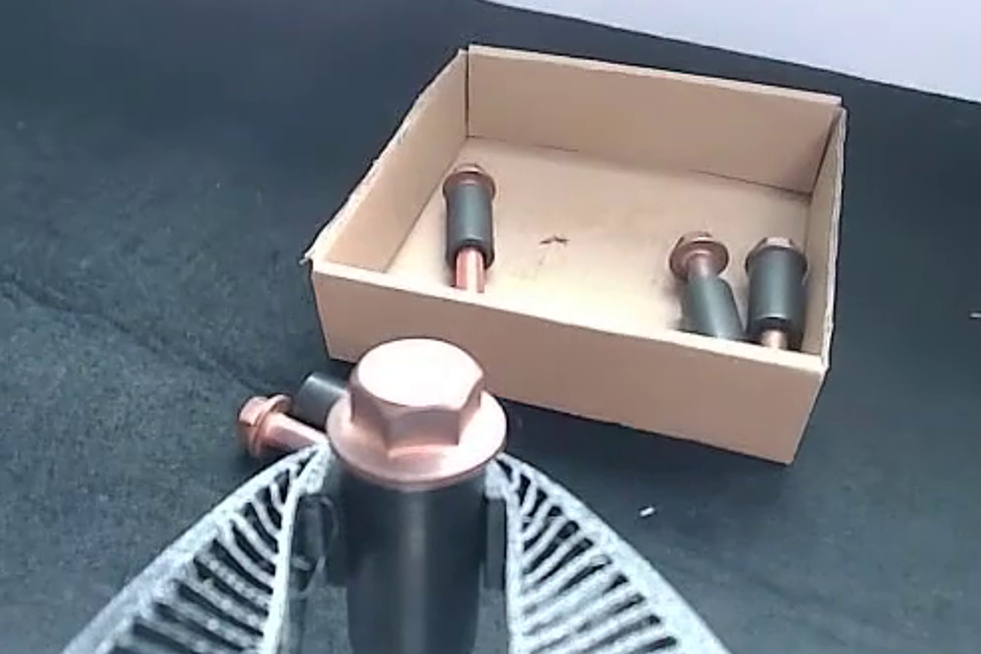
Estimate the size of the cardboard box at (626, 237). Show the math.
True size ~ 15.8 cm
Endpoints: (366, 178), (834, 285)
Apparent size = sqrt((834 - 366)**2 + (285 - 178)**2) = 480 px
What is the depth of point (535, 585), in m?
0.101
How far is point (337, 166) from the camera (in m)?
0.408
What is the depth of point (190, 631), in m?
0.094
